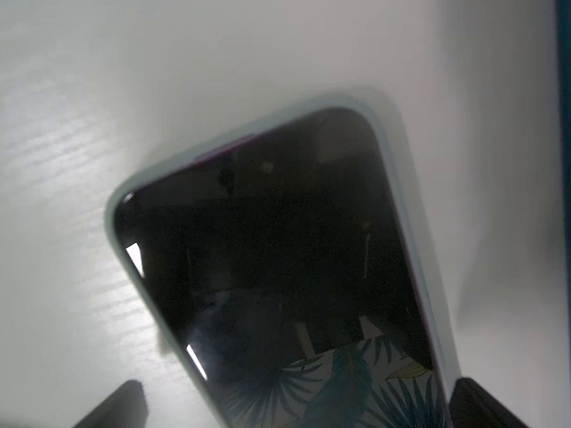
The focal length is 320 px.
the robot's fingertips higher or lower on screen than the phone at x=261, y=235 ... lower
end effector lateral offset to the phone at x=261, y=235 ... left by 0.4 in
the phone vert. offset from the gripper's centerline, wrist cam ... up by 1.6 in
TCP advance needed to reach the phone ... 0.6 in
